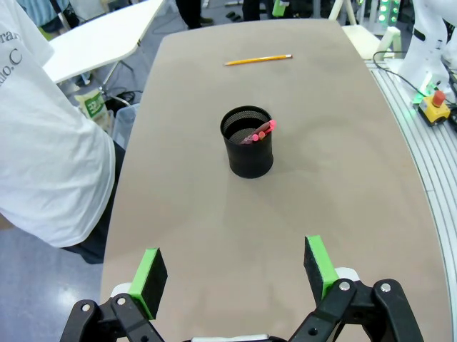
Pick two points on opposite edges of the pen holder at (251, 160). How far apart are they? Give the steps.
True size ≈ 12.3 cm
Edge pixels: (245, 106), (248, 177)
Size in the image = √((248 − 245)² + (177 − 106)²) = 71 px
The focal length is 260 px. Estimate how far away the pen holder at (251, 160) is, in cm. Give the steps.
Distance = focal length × true size ÷ size in the image = 260 × 12.3 ÷ 71 = 45.0 cm
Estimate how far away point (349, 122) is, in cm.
49.1
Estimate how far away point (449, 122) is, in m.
0.60
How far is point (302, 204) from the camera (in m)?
0.42
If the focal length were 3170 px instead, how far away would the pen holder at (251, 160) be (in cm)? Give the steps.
Distance = focal length × true size ÷ size in the image = 3170 × 12.3 ÷ 71 = 549.2 cm
